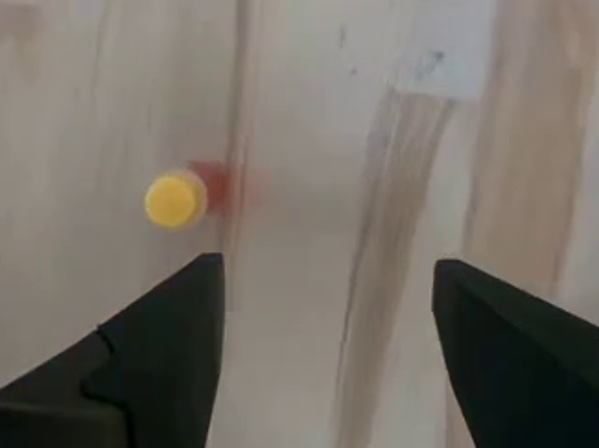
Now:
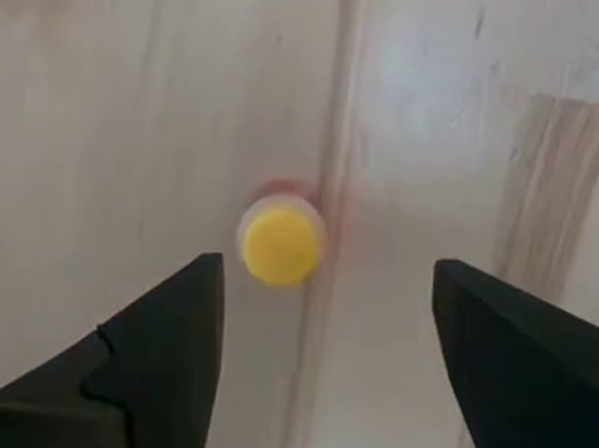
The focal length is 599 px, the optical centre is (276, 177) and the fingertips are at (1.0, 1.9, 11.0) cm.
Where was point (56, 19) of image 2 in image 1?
[26, 46]
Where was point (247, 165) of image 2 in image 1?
[172, 150]
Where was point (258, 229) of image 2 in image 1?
[158, 188]
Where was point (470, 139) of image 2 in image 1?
[339, 125]
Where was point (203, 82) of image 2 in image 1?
[136, 89]
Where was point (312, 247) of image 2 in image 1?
[192, 197]
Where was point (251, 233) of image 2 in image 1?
[152, 191]
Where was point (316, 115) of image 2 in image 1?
[221, 111]
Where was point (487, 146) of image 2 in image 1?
[352, 130]
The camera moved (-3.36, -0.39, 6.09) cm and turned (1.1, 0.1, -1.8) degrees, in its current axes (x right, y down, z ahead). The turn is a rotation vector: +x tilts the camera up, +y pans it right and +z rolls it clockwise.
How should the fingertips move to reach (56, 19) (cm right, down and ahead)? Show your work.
Match in image 1: (26, 46)
Lens distortion: small
Corrected for the turn = (26, 46) rotated by (-1.1, -0.1, 1.8) degrees = (30, 50)
Parallax in y = 50 − 19 = 31 px
Pixels from centre = 50 − 177 = -127 px
Depth = (focal length × move down − pixels from centre × move ahead) / parallax = (599 × (-0.39) − (-127) × 6.09) / 31 = (-233.61 − (-773.43)) / 31 = 539.82 / 31 = 17.4 cm
Right of the camera = (x − centre x) × depth / focal length = (56 − 276) × 17.4 / 599 = -6.4 cm
Down from the camera = (y − centre y) × depth / focal length = (19 − 177) × 17.4 / 599 = -4.6 cm
From the fingertips = (right, down, depth) − fingertips = (-6.4, -4.6, 17.4) − (1.0, 1.9, 11.0) = (-7.4, -6.5, 6.4) cm
Between the fingers? no
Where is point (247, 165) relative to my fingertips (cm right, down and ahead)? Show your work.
Match in image 1: (172, 150)
Lens distortion: small
Corrected for the turn = (172, 150) rotated by (-1.1, -0.1, 1.8) degrees = (172, 158)
Parallax in x = 172 − 247 = -75 px
Pixels from centre = 172 − 276 = -104 px
Depth = (focal length × move right − pixels from centre × move ahead) / parallax = (599 × (-3.36) − (-104) × 6.09) / (-75) = (-2012.64 − (-633.36)) / (-75) = -1379.28 / (-75) = 18.4 cm
Right of the camera = (x − centre x) × depth / focal length = (247 − 276) × 18.4 / 599 = -0.9 cm
Down from the camera = (y − centre y) × depth / focal length = (165 − 177) × 18.4 / 599 = -0.4 cm
From the fingertips = (right, down, depth) − fingertips = (-0.9, -0.4, 18.4) − (1.0, 1.9, 11.0) = (-1.9, -2.3, 7.4) cm
Between the fingers? no
